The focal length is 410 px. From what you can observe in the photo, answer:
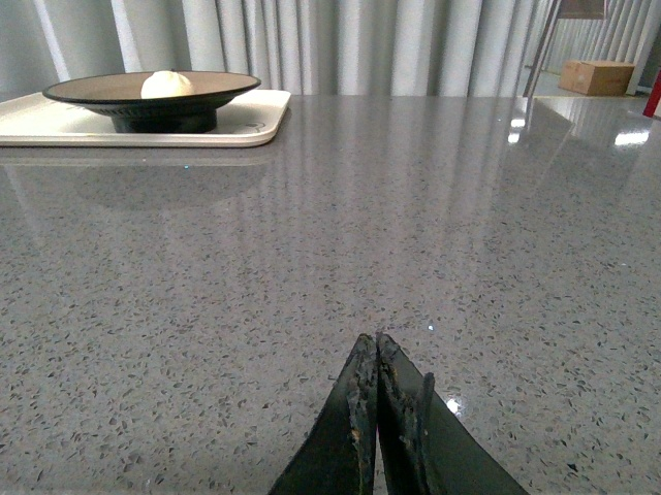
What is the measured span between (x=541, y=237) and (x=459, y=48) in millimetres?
523

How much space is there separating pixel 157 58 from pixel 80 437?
2.247 ft

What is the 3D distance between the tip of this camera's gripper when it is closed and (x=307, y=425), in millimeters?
52

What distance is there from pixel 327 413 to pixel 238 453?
7.0 centimetres

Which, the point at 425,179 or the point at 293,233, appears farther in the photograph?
the point at 425,179

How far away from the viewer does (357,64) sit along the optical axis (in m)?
0.674

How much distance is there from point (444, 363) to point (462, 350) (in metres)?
0.012

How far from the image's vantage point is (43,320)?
181 mm

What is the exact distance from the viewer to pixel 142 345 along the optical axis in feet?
0.547

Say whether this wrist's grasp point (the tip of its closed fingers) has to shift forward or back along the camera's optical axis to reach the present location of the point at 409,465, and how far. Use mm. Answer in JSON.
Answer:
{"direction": "back", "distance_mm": 37}

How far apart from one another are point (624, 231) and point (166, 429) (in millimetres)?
285

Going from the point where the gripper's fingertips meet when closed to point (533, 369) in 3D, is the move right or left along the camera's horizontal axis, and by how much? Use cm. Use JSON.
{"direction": "right", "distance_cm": 7.0}

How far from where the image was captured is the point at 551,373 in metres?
0.157

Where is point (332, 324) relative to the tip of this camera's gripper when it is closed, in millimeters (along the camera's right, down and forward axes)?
(-7, 9, 80)

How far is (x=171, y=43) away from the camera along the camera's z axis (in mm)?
672

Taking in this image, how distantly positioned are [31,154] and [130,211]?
0.200 meters

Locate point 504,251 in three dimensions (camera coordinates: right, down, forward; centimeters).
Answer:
(10.2, -0.1, 24.0)

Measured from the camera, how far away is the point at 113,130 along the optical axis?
458 mm

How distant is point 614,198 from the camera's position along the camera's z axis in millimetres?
313

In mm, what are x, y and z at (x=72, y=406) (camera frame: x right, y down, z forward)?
(-89, 53, 141)

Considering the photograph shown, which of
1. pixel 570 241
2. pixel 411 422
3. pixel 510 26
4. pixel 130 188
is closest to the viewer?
pixel 411 422

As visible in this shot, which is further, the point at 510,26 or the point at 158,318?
the point at 510,26

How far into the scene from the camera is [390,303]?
0.639 feet

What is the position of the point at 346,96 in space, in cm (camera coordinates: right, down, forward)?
(2.7, -26.9, 70.5)

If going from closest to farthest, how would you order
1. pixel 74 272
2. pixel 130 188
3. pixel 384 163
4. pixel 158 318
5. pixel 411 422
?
pixel 411 422 < pixel 158 318 < pixel 74 272 < pixel 130 188 < pixel 384 163

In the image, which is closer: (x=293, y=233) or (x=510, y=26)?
(x=293, y=233)

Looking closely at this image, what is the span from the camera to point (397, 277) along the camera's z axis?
21.4 cm
